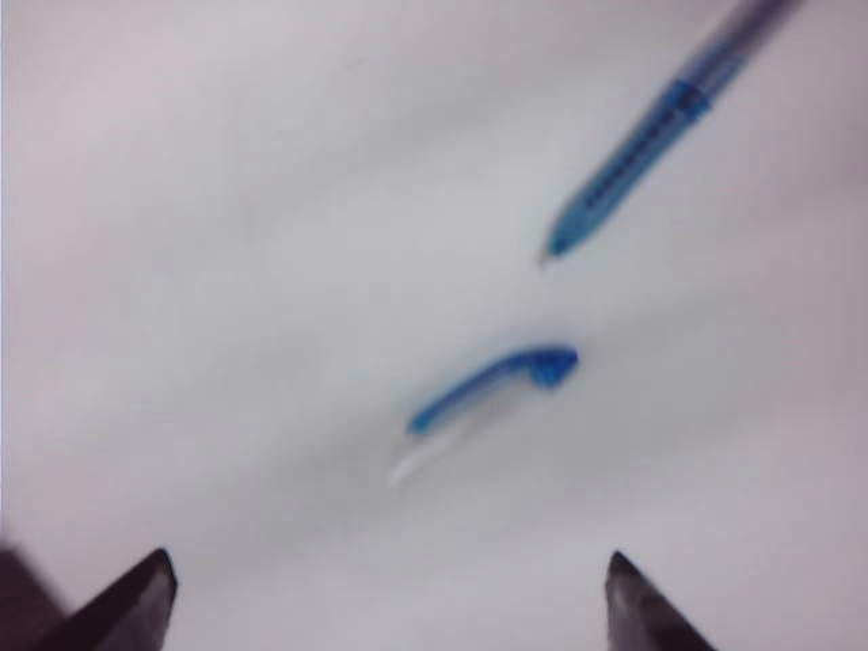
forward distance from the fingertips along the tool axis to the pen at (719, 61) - 9.0 cm
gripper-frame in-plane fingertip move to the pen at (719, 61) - right 7.1 cm; up 6.4 cm
